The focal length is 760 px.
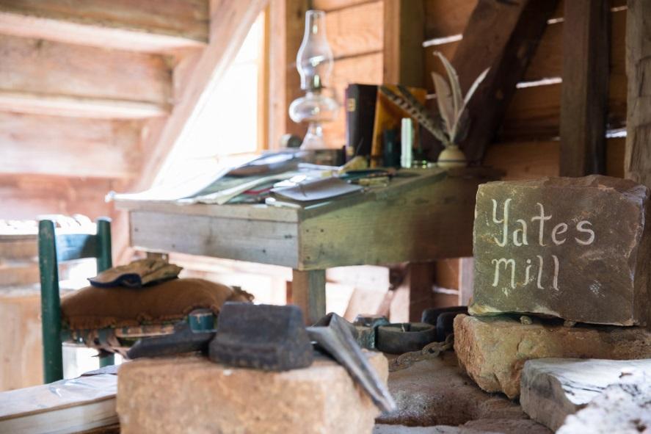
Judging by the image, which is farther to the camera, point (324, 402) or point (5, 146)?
point (5, 146)

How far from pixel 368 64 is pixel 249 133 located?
1.21 meters

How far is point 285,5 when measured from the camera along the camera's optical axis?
3.84 m

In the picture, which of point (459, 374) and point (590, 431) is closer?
point (590, 431)

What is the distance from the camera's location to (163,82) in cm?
406

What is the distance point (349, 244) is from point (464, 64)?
37.8 inches

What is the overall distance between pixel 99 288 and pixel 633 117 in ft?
6.05

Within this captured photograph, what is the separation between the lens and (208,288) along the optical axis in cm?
265

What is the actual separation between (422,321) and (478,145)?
848 mm

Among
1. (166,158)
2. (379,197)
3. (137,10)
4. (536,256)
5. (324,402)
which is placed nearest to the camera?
(324,402)

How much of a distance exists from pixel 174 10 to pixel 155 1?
131 millimetres

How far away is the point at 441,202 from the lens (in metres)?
2.63

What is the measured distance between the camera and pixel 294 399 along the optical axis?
114 cm

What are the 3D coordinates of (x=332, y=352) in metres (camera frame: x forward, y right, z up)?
(1.23, 0.01, -0.22)

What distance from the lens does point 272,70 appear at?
398cm

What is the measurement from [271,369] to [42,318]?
1748mm

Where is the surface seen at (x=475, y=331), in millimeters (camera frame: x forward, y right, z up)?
(1771, 349, -267)

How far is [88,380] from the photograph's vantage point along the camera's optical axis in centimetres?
163

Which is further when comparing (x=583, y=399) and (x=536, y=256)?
(x=536, y=256)

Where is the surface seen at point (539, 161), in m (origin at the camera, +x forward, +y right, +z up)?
(2.82, 0.80, 0.20)

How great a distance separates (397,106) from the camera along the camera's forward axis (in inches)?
112

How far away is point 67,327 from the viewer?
2641 mm

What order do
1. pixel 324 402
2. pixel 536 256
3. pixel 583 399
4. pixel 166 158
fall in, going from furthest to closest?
pixel 166 158
pixel 536 256
pixel 583 399
pixel 324 402
